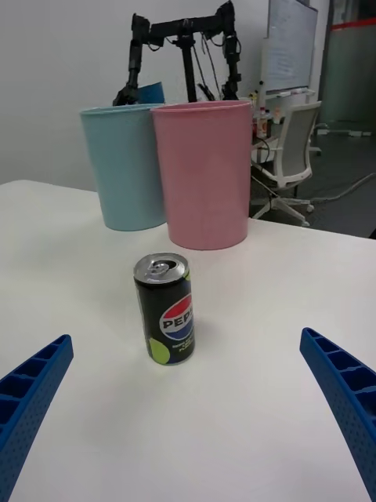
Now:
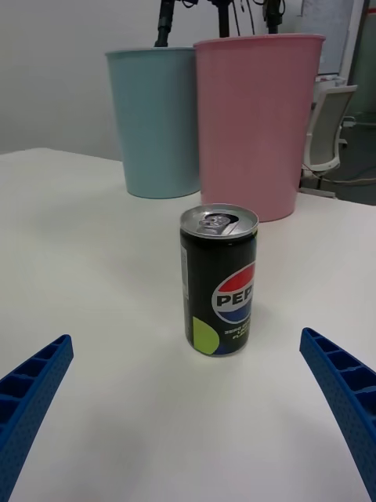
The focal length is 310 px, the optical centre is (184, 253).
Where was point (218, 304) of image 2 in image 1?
[165, 327]
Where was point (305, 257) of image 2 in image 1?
[248, 280]
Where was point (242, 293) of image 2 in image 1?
[181, 318]
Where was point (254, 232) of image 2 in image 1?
[185, 275]
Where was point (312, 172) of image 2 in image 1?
[286, 183]
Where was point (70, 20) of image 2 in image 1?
[48, 55]
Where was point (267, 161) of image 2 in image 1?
[216, 201]
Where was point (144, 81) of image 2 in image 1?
[113, 136]
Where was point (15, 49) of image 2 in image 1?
out of view
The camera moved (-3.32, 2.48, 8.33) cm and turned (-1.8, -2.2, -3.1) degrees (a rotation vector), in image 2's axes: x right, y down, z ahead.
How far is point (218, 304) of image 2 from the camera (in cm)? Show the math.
Match in image 1: (165, 327)
Lens distortion: small
With the camera's turn undone = (165, 327) rotated by (1.8, 2.2, 3.1) degrees = (173, 316)
Shift in x = 173 - 218 = -45 px
Pixels from centre = 173 - 184 = -11 px
Depth = (focal length * move right - pixels from centre * move ahead) / shift = (310 * (-3.32) - (-11) * 8.33) / (-45) = (-1029.2 - (-91.63)) / (-45) = -937.57 / (-45) = 20.8 cm
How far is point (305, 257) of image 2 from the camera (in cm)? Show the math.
Match in image 1: (248, 280)
Lens distortion: small
With the camera's turn undone = (248, 280) rotated by (1.8, 2.2, 3.1) degrees = (259, 274)
Shift in x = 259 - 305 = -46 px
Pixels from centre = 259 - 184 = 75 px
Depth = (focal length * move right - pixels from centre * move ahead) / shift = (310 * (-3.32) - 75 * 8.33) / (-46) = (-1029.2 - 624.75) / (-46) = -1653.95 / (-46) = 36.0 cm
